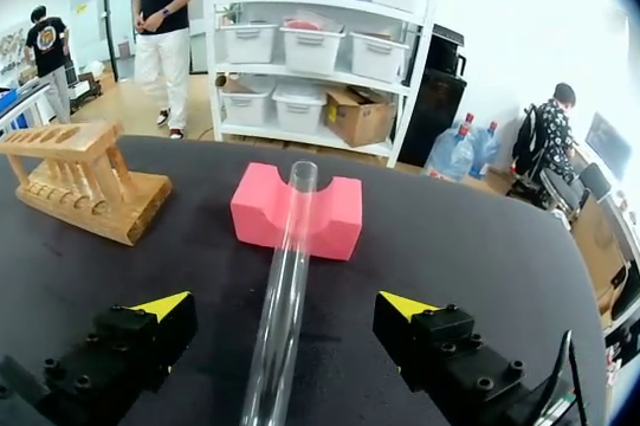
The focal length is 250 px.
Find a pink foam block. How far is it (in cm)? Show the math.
Location: (331, 223)
Edge pixels: (231, 200), (361, 222)
Span in the image = √((361 − 231)² + (222 − 200)²) = 132 px
Actual span ≈ 7.9 cm
Distance from the camera = focal length × actual span ÷ span in the image = 250 × 7.9 ÷ 132 = 15.0 cm
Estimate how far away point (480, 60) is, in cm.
117.6
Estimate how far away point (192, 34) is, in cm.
266.5
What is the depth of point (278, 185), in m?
0.169
